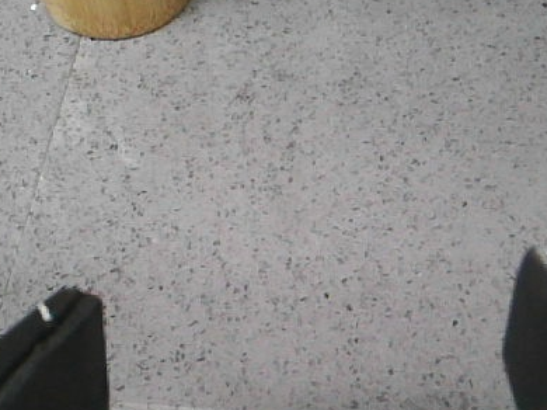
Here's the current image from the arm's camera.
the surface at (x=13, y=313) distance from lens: 28 cm
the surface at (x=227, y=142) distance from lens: 31 cm
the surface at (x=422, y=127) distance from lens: 32 cm
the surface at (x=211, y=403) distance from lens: 26 cm
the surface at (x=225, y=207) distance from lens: 30 cm
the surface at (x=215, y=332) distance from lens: 27 cm
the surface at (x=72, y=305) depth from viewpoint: 11 cm
